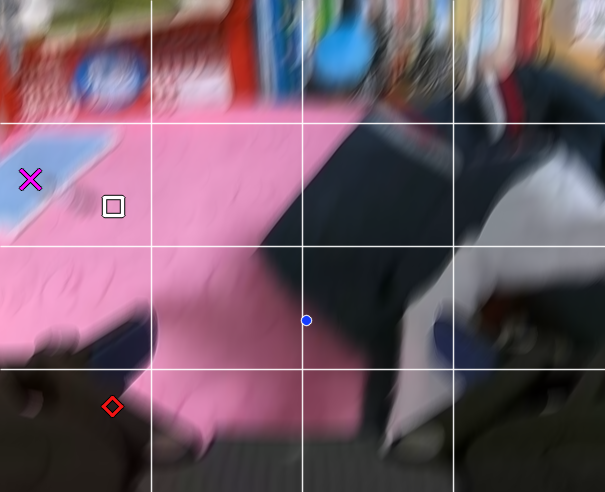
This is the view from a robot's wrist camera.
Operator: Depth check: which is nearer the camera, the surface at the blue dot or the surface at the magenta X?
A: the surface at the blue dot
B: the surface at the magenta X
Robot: A
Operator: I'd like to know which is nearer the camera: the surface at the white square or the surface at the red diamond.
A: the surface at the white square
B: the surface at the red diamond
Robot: B
